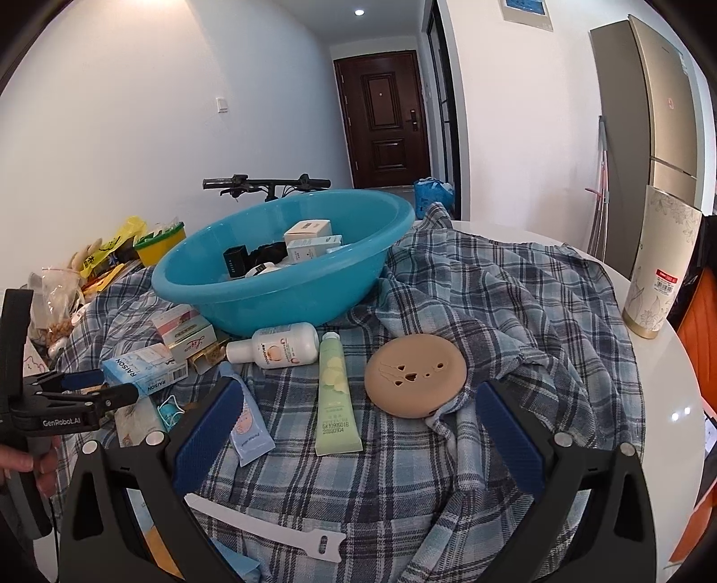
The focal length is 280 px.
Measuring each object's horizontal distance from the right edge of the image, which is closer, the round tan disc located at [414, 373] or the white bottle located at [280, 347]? the round tan disc
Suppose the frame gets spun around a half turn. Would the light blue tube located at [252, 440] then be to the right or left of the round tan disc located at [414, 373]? right
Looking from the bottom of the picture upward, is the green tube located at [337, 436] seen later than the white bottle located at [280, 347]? no
